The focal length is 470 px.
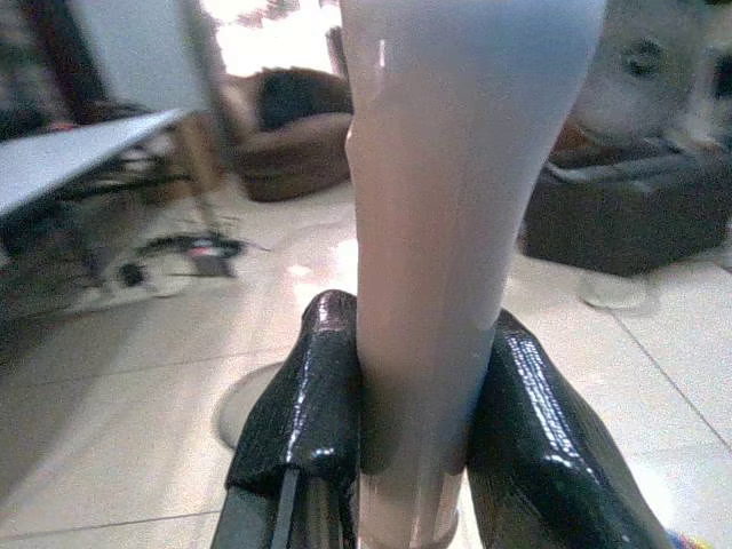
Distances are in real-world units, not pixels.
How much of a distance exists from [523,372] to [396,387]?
19 mm

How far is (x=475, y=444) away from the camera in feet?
0.249

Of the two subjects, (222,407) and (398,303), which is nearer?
(398,303)

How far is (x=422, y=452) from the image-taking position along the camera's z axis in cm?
7.3

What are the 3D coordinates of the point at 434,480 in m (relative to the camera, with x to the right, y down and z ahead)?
(0.011, 0.035, 0.078)

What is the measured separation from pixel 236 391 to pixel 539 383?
0.920m

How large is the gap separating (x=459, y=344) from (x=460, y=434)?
19 mm

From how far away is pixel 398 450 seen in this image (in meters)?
0.073

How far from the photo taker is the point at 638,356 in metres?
1.060

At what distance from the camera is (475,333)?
0.206ft

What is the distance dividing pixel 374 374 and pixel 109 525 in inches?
44.72

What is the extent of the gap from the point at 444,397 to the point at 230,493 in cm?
3.3

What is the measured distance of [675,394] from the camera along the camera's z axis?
0.965 m

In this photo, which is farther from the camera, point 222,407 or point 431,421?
point 222,407

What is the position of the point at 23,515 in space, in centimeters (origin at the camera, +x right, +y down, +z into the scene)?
(-74.9, 51.9, 100.9)

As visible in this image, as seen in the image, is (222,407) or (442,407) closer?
(442,407)

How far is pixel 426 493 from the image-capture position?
0.080 metres

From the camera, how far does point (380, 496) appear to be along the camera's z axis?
81 mm

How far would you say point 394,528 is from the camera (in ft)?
0.284

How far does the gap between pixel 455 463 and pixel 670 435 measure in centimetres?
103.4

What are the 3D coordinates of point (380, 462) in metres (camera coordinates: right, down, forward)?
(0.002, 0.031, 0.076)
